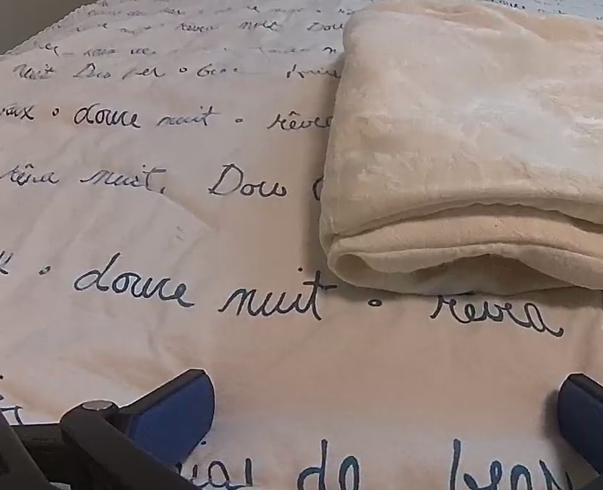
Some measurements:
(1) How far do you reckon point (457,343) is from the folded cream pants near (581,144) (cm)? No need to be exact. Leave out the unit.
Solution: 10
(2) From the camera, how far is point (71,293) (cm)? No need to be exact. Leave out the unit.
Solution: 18
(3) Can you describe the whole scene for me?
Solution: A soft, cream-coloured piece of fabric lies on a pale cloth covered in dark cursive writing, including French words such as "douce nuit". Two dark gripper fingers with blue pads reach in from the bottom corners. The top left corner shows a bit of plain grey-brown background beyond the cloth.
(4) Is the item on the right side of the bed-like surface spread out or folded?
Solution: It is folded.
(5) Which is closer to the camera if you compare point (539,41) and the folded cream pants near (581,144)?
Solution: folded cream pants near (581,144)
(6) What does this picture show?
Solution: It shows a plush cream fabric item resting on a light cloth printed with cursive lettering, with the blue-padded fingers of a gripper in the foreground.
